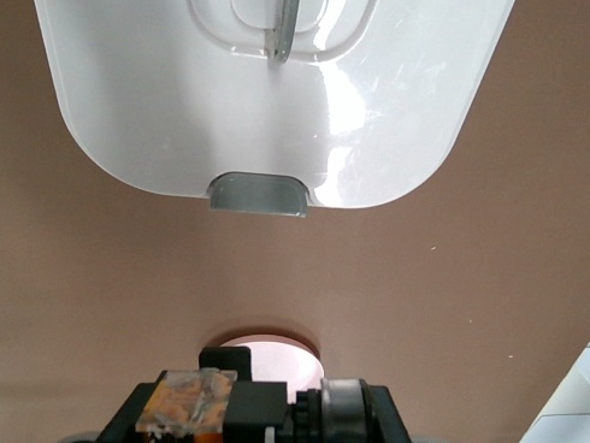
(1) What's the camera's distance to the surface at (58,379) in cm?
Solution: 68.9 cm.
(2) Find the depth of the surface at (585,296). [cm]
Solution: 62.9 cm.
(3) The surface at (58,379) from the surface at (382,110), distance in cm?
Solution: 65.9 cm.
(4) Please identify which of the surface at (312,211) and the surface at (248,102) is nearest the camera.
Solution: The surface at (248,102).
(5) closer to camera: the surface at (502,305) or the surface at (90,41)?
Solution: The surface at (90,41).
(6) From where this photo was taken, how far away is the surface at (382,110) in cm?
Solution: 27.1 cm.
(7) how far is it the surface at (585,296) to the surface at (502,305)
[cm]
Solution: 11.3 cm.
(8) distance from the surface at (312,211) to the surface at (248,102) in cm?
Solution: 25.5 cm.
